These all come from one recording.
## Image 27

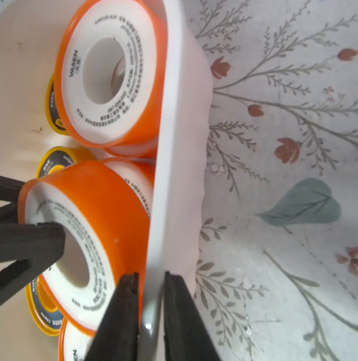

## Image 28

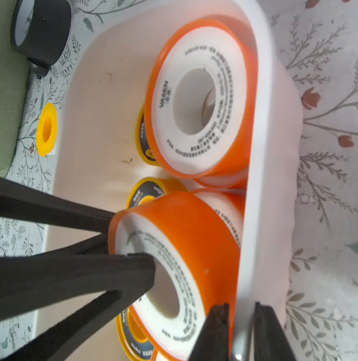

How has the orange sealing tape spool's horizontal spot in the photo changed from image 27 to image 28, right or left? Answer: right
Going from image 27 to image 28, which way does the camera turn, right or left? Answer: left
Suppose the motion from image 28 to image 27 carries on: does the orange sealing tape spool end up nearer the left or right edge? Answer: left
